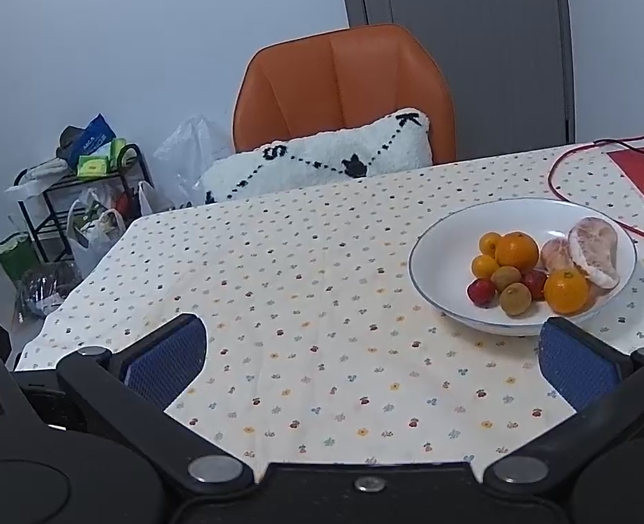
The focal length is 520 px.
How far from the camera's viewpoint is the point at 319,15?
1.856 m

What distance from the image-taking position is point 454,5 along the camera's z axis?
1778 mm

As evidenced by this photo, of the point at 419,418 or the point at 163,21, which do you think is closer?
the point at 419,418

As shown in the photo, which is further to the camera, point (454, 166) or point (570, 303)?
point (454, 166)

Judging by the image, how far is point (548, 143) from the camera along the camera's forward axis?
2050 mm

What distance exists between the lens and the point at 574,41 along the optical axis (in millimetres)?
1746

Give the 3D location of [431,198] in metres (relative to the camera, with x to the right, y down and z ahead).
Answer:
(0.139, -0.080, 0.648)

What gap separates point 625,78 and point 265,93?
3.867ft

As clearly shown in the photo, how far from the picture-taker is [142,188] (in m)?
2.055

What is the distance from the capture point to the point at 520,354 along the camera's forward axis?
1.274 ft

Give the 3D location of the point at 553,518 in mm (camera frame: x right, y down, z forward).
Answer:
(25, 29, 49)

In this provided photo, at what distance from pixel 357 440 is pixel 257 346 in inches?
5.96

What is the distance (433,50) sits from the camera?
6.175 feet

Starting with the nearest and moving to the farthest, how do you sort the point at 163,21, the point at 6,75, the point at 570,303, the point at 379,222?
the point at 570,303
the point at 379,222
the point at 163,21
the point at 6,75

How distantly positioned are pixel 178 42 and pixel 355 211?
1652 mm

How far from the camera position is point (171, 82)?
2033 mm

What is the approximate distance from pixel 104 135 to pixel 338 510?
2.340 metres

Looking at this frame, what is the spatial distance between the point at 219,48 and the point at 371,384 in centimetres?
187.3

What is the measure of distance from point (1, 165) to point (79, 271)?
0.859 metres

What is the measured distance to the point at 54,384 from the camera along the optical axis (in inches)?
3.36

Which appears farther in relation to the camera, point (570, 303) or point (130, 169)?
point (130, 169)

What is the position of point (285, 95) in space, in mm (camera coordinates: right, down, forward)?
(-84, -363, 1100)

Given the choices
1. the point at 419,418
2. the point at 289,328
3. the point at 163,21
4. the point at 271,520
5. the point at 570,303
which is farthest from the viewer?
the point at 163,21
